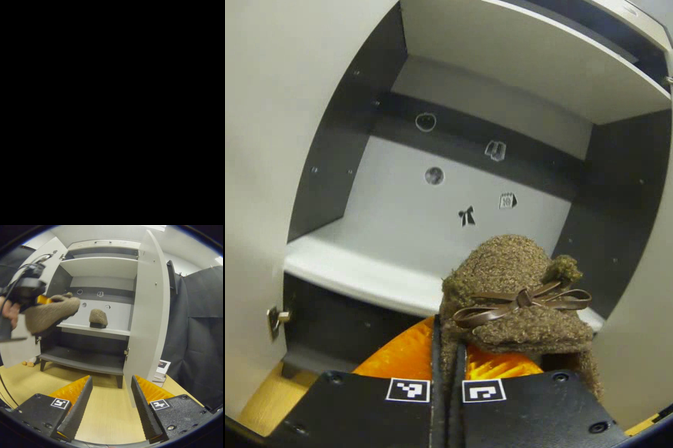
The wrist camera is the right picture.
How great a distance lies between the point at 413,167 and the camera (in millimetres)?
499

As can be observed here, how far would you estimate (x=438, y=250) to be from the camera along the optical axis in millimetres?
561

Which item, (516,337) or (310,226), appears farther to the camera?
(310,226)

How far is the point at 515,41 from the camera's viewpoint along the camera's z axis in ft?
0.972

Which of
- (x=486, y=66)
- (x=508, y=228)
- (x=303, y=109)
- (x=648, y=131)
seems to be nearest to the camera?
(x=303, y=109)

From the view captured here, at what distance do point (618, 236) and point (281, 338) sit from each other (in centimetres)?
56.9

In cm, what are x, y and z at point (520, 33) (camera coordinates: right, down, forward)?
(11.6, -34.6, 27.1)

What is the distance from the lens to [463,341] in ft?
0.349

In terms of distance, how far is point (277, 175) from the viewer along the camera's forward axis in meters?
0.192

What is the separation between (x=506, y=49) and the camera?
1.085 feet

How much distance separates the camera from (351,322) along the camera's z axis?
0.411 metres

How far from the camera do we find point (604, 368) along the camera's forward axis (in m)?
0.246

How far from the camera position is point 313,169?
0.277m

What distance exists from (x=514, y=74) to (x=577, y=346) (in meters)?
0.538

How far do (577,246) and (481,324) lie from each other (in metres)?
0.434

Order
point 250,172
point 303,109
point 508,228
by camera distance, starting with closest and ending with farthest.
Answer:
point 250,172 → point 303,109 → point 508,228

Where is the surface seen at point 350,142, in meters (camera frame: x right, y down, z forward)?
(-0.171, -0.155, 0.377)

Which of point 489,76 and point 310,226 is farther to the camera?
point 489,76

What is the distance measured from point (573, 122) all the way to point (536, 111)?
102 mm

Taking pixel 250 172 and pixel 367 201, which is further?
pixel 367 201

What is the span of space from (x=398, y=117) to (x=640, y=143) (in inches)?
19.19

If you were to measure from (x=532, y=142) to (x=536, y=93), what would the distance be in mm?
138

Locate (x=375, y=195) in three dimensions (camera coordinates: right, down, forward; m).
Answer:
(-0.160, -0.069, 0.514)
